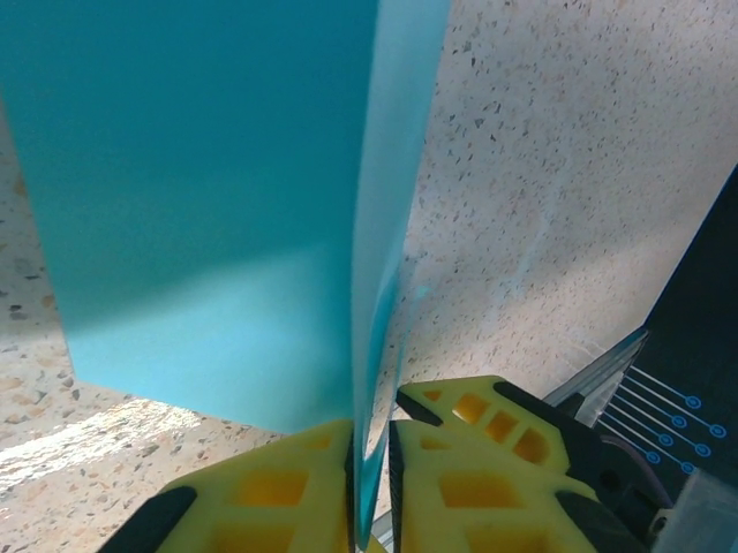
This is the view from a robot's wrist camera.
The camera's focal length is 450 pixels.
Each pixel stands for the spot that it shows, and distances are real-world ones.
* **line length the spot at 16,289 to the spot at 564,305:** 30.2 cm
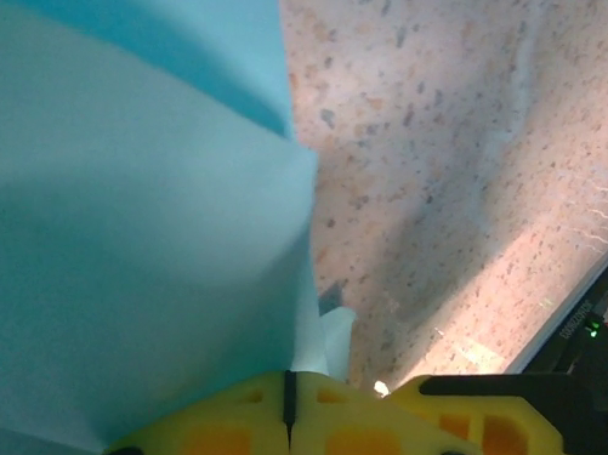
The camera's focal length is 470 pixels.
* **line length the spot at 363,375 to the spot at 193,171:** 9.0 cm
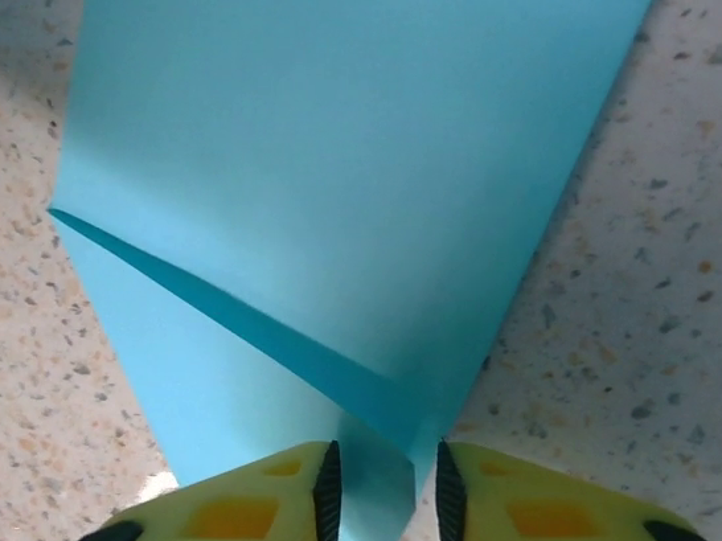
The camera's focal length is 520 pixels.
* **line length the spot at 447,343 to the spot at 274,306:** 3.6 cm
